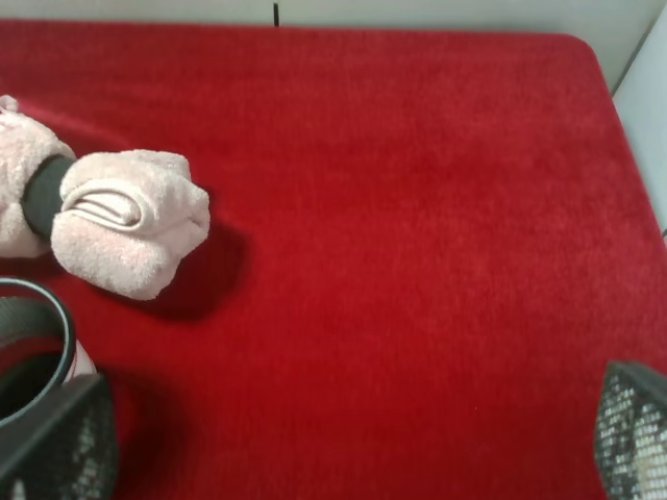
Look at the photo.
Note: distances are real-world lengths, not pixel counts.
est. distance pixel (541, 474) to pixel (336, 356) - 150 mm
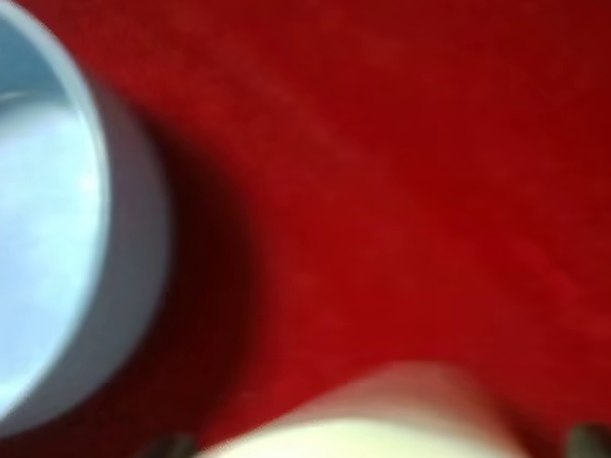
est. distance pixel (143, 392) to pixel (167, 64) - 93 mm
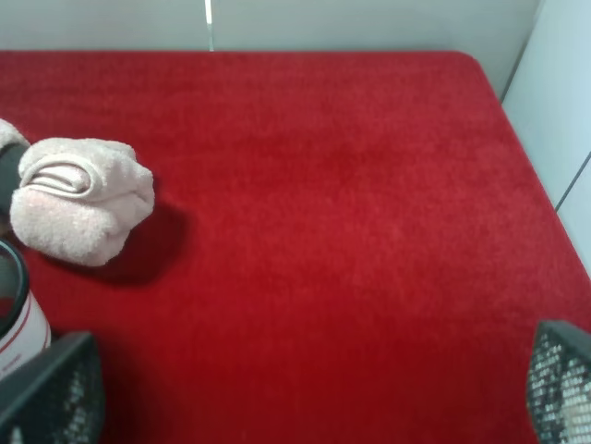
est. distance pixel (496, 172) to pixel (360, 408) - 278 mm
